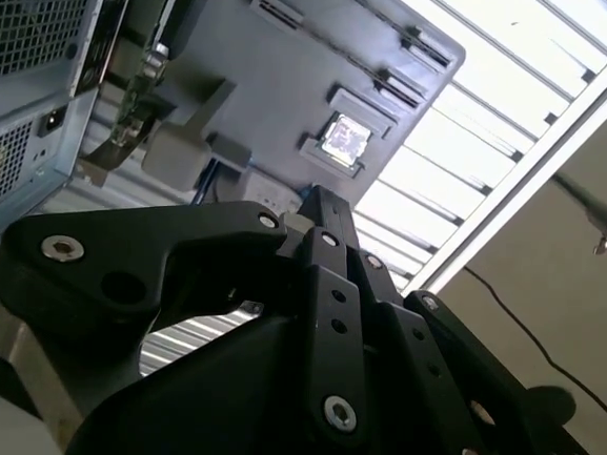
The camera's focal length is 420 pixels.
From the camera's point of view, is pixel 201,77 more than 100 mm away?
yes
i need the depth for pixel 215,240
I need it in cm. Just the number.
9.4
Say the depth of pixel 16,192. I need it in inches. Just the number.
12.7
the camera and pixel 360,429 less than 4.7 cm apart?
no
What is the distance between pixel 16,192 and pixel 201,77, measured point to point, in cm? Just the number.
16.8
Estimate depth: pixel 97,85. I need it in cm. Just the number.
32.4
